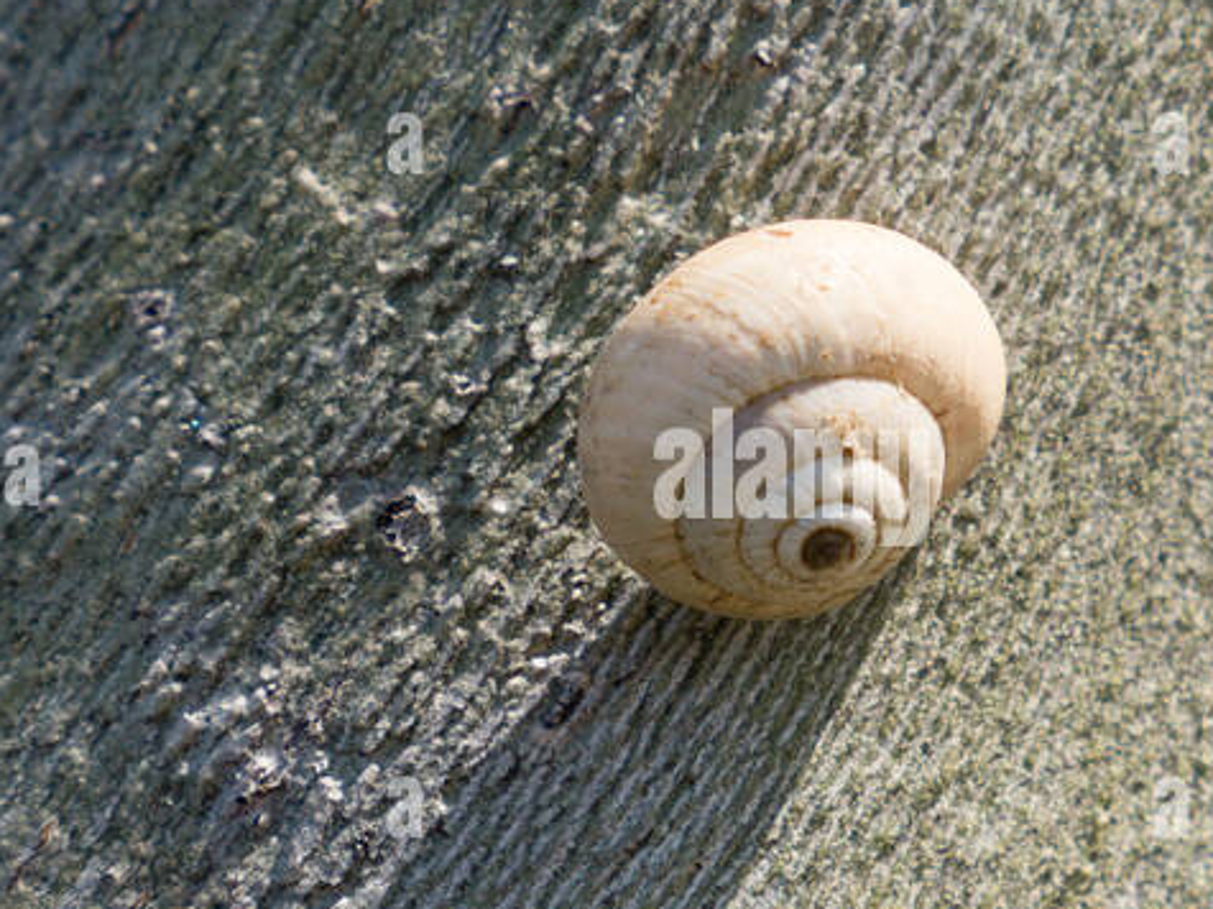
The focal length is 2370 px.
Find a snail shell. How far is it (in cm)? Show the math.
Pixel: (790, 414)
Edge pixels: (611, 545), (964, 282)
Size in the image = sqrt((964 - 611)^2 + (545 - 282)^2) = 440 px
Physical size ≈ 1.4 cm
Depth = focal length * physical size / size in the image = 2370 * 1.4 / 440 = 7.5 cm
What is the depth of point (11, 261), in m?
0.078
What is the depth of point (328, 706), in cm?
7.5
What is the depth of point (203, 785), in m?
0.076
